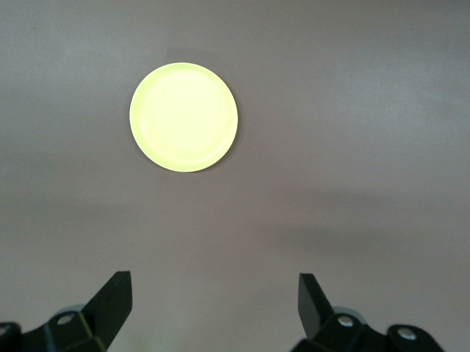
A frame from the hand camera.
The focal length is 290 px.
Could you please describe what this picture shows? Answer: A pale yellow-green disc, which looks like a plate, lies on a plain grey surface, with two black gripper fingers at the bottom of the view.
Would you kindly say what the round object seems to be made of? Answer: Probably smooth plastic.
6 in forward along the gripper axis — would that still leave it short of the yellow plate @ 184,117? Answer: yes
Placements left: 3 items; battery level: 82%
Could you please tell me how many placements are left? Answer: There are 3 items left to place.
How do I reposition the tool tip sideways and up or down so it's aimed at the yellow plate @ 184,117? Reply in plain English. Answer: Slide 3 in left and 5 in up.
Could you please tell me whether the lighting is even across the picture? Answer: Not entirely, as the grey surface has some soft bright patches and dimmer areas.
